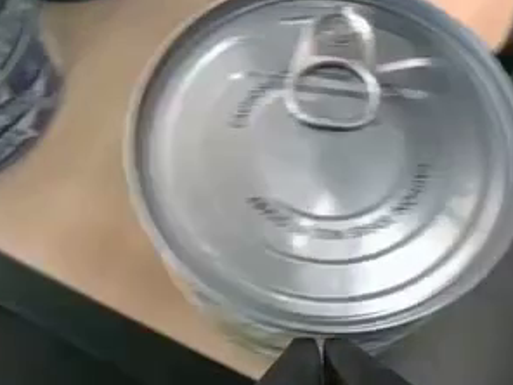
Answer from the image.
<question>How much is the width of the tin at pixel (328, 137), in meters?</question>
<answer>0.085 m or so.</answer>
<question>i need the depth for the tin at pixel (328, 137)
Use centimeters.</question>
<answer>12.2 cm.</answer>
